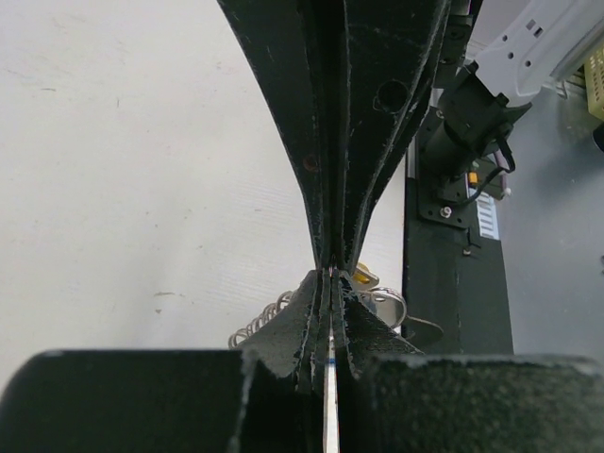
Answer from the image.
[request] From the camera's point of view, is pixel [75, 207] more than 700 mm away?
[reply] no
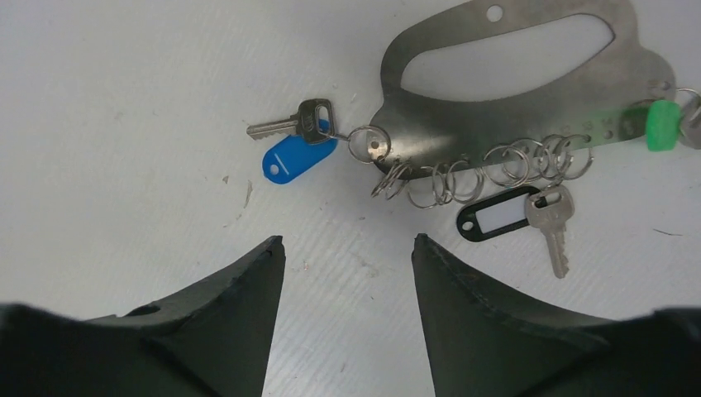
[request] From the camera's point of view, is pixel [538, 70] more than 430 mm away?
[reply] no
